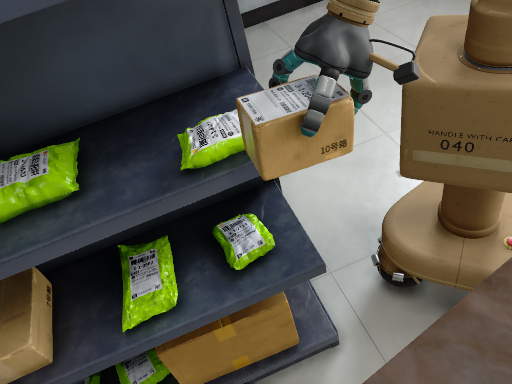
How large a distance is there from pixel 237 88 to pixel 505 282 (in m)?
0.625

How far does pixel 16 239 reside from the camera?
713mm

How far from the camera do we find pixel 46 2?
0.500 m

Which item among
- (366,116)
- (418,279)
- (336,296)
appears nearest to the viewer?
(418,279)

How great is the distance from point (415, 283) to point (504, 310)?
79.3cm

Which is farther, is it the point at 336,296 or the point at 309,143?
the point at 336,296

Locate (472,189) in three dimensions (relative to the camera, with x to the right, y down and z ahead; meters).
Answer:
(0.575, -0.007, 1.111)

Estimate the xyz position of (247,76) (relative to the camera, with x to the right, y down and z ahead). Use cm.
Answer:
(-1.9, -26.2, 94.8)

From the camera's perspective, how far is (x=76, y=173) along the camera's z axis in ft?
2.576

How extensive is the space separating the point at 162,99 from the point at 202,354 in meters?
0.667

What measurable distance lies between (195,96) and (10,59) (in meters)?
0.366

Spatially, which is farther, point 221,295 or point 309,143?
point 221,295

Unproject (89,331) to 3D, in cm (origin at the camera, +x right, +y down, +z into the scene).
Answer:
(-39.6, 33.2, 99.4)

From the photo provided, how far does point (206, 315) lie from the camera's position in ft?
3.146

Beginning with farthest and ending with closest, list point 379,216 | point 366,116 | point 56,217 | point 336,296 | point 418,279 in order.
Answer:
point 366,116
point 379,216
point 336,296
point 418,279
point 56,217

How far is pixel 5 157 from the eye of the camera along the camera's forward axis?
91.8 centimetres

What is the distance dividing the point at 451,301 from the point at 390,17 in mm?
2229

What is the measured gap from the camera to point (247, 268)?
3.371 ft

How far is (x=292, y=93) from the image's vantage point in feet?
1.872

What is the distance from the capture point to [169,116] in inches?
35.24

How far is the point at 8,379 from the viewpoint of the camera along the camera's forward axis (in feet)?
3.060

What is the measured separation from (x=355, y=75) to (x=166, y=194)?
0.369 m

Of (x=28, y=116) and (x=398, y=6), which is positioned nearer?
(x=28, y=116)
